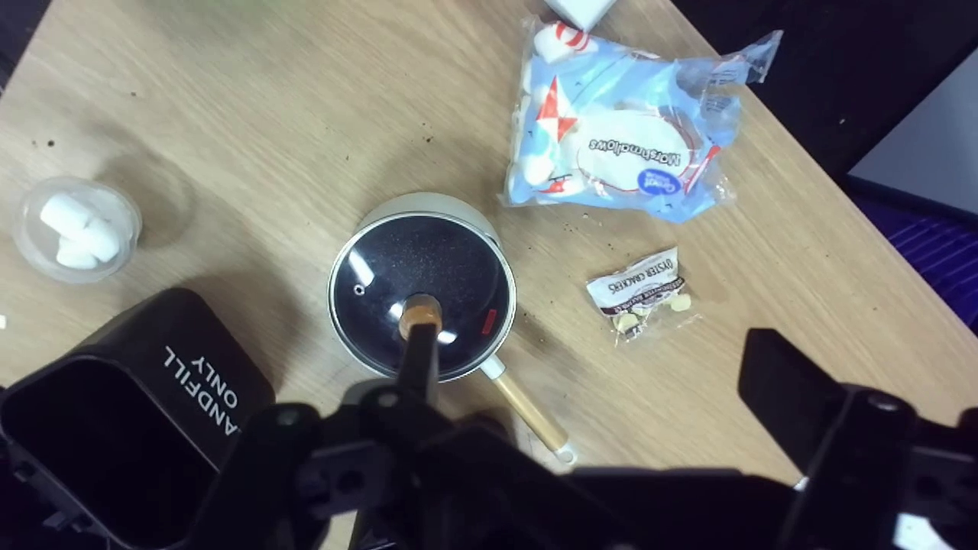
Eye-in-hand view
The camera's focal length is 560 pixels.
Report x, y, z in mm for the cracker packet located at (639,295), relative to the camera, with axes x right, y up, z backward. 160, -19, -596
